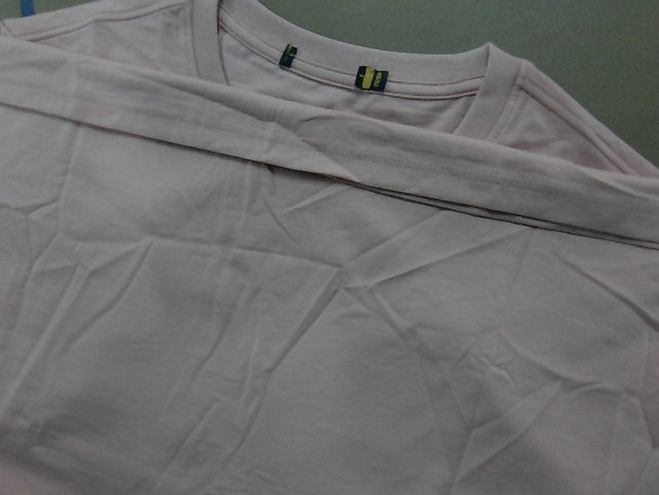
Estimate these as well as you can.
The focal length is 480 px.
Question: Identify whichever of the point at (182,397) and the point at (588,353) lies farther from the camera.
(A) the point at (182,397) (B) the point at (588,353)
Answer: (A)

